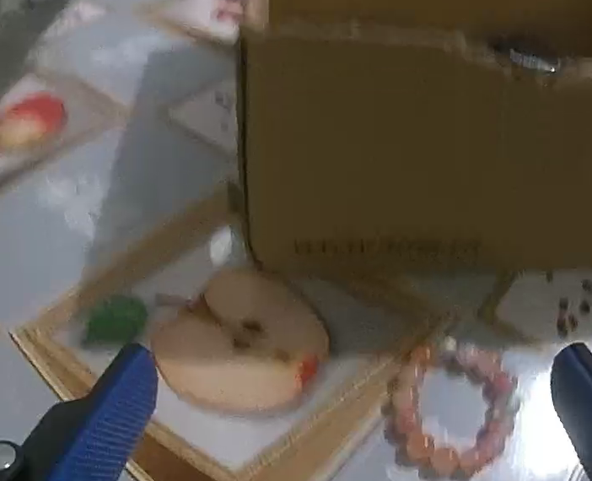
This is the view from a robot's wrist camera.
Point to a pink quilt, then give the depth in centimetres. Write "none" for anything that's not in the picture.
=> none
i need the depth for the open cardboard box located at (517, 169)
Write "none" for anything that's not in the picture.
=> 16.9 centimetres
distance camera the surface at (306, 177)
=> 17.2 centimetres
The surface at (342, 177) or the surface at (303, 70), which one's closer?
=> the surface at (303, 70)
